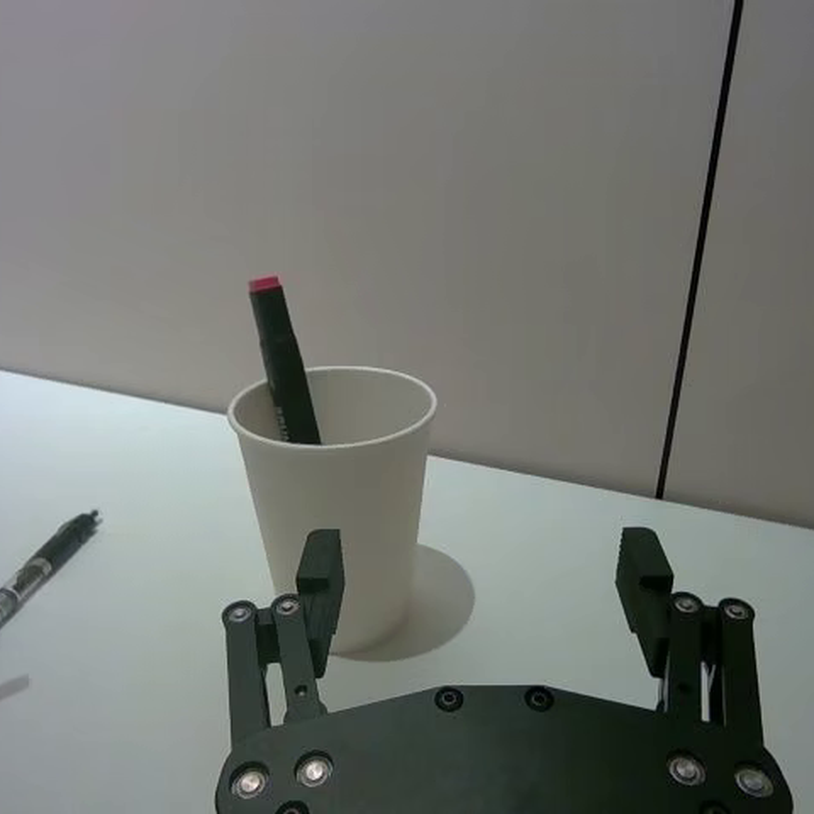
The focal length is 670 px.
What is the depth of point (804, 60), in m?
0.321
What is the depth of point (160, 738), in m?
0.259
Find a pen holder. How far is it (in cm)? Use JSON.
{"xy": [355, 484], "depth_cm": 25.7}
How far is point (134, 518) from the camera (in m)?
0.404
